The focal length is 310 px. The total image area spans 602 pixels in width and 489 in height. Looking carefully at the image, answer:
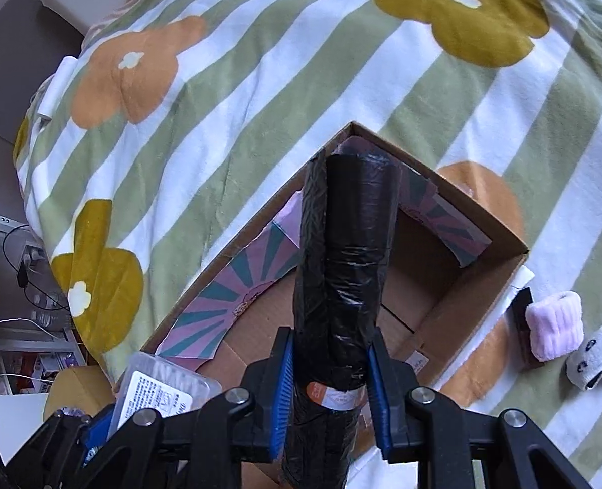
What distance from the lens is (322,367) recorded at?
0.318ft

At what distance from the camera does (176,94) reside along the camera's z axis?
388mm

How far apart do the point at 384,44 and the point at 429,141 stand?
153mm

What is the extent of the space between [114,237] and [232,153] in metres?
0.200

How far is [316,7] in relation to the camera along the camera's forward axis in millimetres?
364

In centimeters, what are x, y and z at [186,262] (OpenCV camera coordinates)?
(-12.6, 1.9, 32.6)

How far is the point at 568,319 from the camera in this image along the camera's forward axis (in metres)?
0.185

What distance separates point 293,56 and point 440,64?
18.8 centimetres

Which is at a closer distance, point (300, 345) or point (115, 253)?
point (300, 345)

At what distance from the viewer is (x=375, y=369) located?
0.089 m

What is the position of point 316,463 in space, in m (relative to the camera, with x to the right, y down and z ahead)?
(0.005, 0.089, 0.103)

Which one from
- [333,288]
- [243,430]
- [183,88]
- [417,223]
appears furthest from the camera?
[183,88]

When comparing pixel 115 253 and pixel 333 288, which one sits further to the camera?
pixel 115 253

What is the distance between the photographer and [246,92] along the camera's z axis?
0.363 metres

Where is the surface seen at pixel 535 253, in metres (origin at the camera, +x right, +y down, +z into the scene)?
(0.225, 0.008, 0.236)

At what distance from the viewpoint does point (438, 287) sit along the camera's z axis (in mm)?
251

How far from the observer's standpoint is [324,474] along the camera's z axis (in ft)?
0.339

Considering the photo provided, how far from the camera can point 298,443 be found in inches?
4.13

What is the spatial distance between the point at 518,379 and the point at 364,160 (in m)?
0.266

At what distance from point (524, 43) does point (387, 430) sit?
45.3cm

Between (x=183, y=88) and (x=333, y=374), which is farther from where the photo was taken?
(x=183, y=88)

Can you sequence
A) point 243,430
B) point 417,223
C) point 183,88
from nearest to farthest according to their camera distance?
point 243,430 → point 417,223 → point 183,88

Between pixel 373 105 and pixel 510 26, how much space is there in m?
0.254
